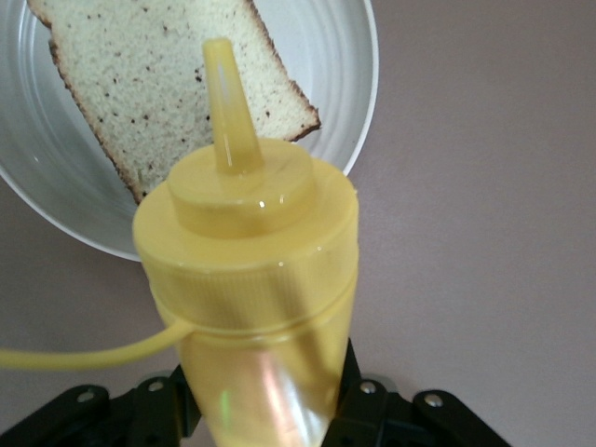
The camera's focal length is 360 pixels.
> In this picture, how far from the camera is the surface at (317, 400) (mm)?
114 millimetres
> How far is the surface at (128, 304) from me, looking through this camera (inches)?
8 inches
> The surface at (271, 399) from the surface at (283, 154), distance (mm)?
70 millimetres
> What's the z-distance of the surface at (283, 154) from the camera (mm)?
101 millimetres
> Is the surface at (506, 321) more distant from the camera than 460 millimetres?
no
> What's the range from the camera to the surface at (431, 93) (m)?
0.21 metres
